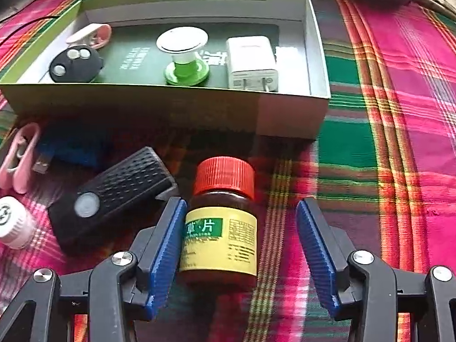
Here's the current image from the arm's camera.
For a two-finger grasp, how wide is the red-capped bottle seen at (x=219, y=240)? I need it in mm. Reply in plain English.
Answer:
The estimated width of the red-capped bottle seen at (x=219, y=240) is 29mm.
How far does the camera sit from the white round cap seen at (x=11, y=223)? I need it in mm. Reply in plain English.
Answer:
The white round cap seen at (x=11, y=223) is at a depth of 105mm.
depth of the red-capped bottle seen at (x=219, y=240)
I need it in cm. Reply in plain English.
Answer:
The camera sees the red-capped bottle seen at (x=219, y=240) at a depth of 9.8cm.
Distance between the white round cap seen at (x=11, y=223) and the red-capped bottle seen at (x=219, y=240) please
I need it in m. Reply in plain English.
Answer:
Taking depth into account, the white round cap seen at (x=11, y=223) and the red-capped bottle seen at (x=219, y=240) are 0.115m apart.
